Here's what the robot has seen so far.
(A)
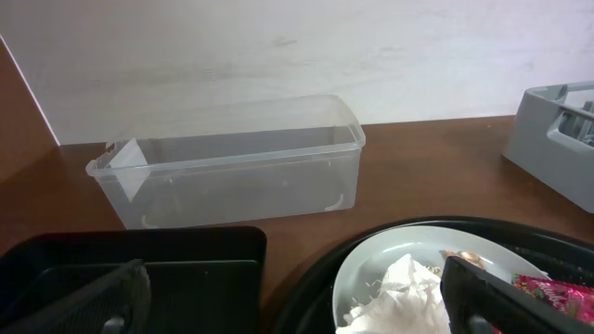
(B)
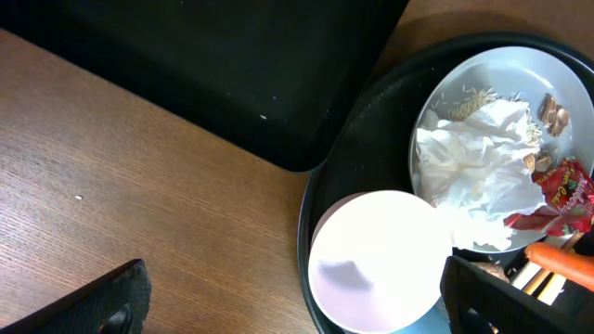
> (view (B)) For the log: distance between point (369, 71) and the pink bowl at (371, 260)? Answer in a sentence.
Taking depth into account, point (369, 71) and the pink bowl at (371, 260) are 6.3 inches apart.
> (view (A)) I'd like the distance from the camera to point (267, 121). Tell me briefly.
In camera coordinates, point (267, 121) has a depth of 20.4 inches.
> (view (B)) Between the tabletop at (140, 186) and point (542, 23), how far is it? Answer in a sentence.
Measured in 3D, the distance from point (542, 23) to the tabletop at (140, 186) is 15.6 inches.
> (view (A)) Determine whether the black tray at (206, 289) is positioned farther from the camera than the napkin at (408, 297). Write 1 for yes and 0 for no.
1
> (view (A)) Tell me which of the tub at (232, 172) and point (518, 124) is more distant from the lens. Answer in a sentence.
Between the tub at (232, 172) and point (518, 124), the more distant from the lens is point (518, 124).
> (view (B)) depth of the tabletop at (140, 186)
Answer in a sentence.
The tabletop at (140, 186) lies at roughly 9.9 inches from the camera.
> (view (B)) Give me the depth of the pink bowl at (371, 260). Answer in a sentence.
From where the picture was taken, the pink bowl at (371, 260) is about 10.6 inches away.
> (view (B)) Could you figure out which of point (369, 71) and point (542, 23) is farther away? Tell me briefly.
For point (369, 71) versus point (542, 23), the deeper object is point (542, 23).
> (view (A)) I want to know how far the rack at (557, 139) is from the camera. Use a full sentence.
The distance from the camera to the rack at (557, 139) comes out to 15.4 inches.
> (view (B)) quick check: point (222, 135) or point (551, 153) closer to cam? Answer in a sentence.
When point (222, 135) and point (551, 153) are compared by distance to the camera, the closer is point (222, 135).
